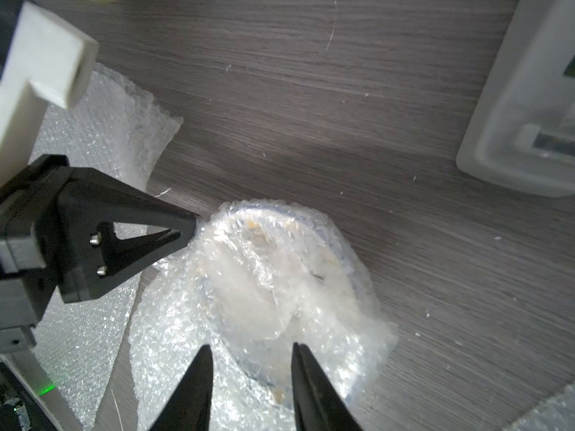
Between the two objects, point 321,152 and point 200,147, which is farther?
point 200,147

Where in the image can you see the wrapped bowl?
[280, 284]

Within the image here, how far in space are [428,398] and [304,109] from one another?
0.658 ft

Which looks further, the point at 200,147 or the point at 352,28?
the point at 200,147

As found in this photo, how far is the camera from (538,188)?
0.130 meters

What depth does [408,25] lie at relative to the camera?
0.157 meters

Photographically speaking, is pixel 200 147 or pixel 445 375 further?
pixel 200 147

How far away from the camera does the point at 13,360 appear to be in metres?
0.346

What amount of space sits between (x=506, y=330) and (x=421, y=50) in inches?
6.35

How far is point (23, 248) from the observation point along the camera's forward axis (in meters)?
0.086

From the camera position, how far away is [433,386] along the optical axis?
0.548 feet

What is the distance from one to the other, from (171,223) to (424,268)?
0.532 feet

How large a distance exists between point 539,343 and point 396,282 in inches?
2.87

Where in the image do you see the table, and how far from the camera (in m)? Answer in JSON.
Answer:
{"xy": [410, 74], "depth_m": 0.159}

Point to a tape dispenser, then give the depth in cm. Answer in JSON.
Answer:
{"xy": [542, 130], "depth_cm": 12.5}

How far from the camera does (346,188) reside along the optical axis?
0.175 metres

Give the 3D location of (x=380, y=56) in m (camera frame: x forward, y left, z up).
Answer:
(0.163, -0.059, 0.095)

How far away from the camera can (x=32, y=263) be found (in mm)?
89

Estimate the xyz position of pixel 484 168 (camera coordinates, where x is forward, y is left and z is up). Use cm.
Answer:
(15.0, -10.9, 2.5)

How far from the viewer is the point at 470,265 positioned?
0.514 feet
